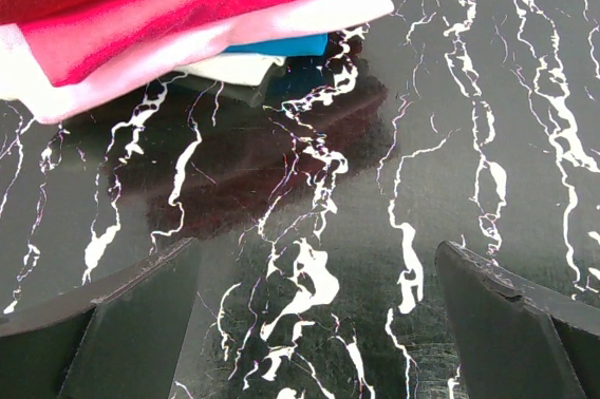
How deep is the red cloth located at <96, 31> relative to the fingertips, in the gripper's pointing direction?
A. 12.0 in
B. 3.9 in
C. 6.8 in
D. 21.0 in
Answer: B
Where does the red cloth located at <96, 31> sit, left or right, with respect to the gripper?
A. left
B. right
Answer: A
